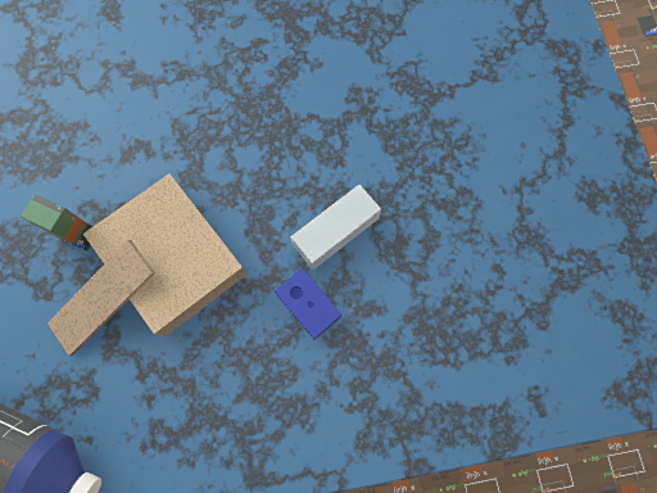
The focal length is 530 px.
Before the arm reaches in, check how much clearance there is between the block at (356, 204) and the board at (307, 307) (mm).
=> 9
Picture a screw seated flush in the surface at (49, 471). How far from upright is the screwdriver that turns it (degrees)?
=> 43
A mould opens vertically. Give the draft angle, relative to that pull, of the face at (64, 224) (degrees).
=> 1
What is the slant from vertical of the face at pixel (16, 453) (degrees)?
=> 66
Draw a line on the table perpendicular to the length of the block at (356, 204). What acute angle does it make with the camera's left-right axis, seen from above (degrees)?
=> 50
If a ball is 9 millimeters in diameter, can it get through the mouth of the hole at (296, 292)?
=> yep
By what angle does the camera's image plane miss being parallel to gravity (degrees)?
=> 75
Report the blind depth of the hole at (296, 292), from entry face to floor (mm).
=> 6
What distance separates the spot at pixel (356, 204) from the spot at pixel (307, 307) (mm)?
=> 115
